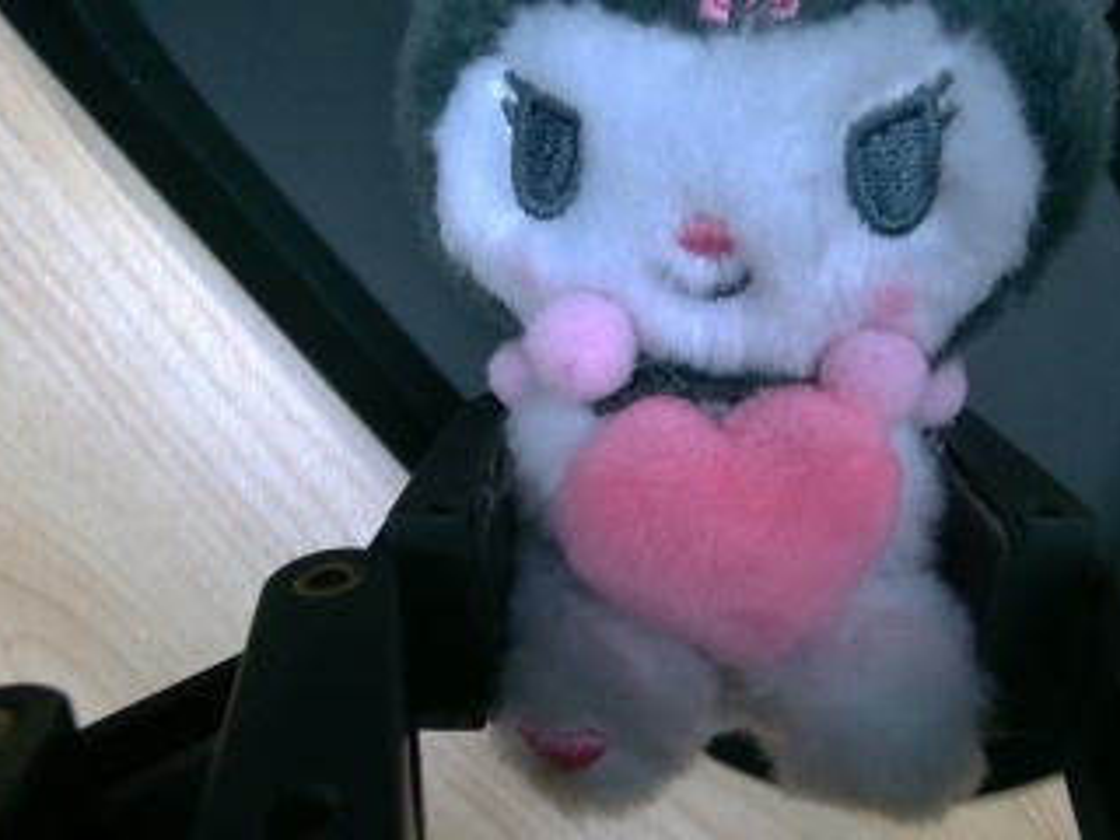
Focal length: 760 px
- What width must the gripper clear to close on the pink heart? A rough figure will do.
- 28 millimetres
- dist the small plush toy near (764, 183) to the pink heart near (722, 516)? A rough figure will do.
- 30 millimetres
